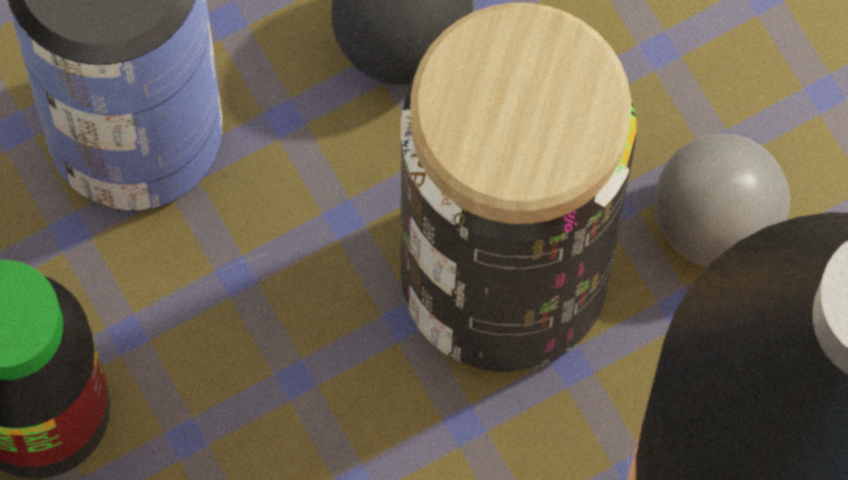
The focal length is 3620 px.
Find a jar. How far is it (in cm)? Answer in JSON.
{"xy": [513, 185], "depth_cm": 92.8}
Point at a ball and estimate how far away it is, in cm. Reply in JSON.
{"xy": [718, 195], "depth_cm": 104.8}
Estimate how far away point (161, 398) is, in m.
1.069
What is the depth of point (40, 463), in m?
1.044
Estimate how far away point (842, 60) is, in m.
1.103
